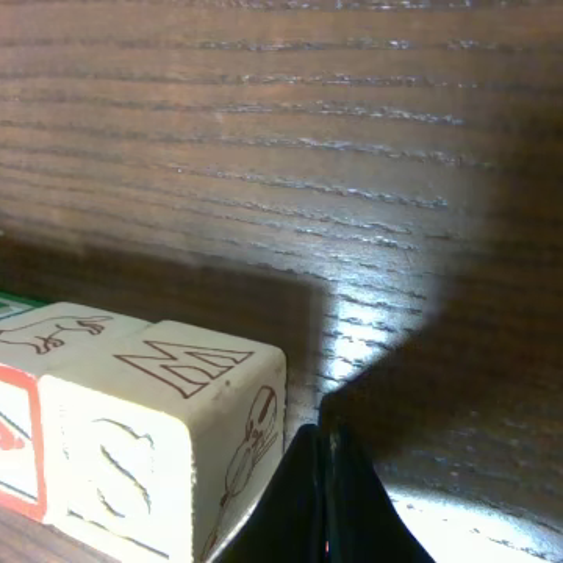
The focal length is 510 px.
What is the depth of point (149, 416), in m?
0.074
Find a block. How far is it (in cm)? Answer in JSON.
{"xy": [163, 408], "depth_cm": 7.4}
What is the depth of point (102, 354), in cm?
9.0
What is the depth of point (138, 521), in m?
0.078
